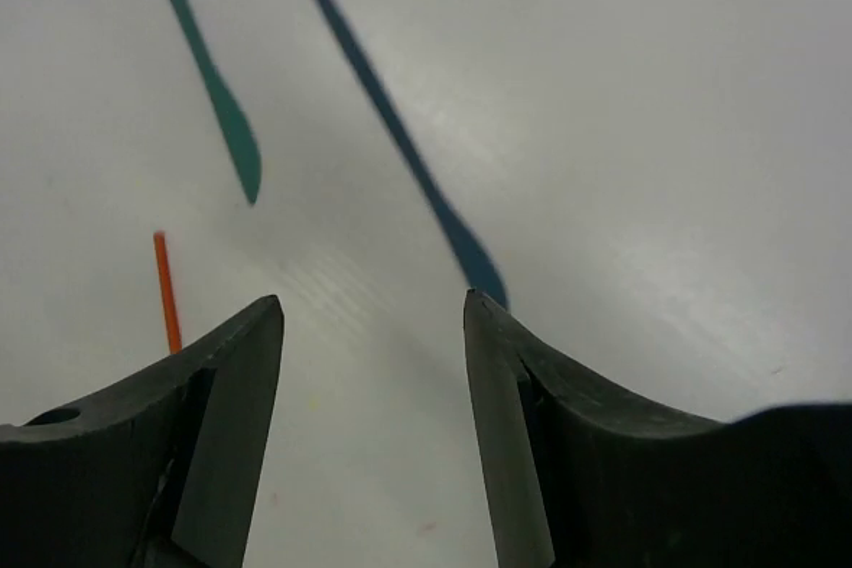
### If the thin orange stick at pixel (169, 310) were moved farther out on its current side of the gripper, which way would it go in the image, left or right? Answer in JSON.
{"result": "left"}

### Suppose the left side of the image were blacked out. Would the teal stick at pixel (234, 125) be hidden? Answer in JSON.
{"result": "yes"}

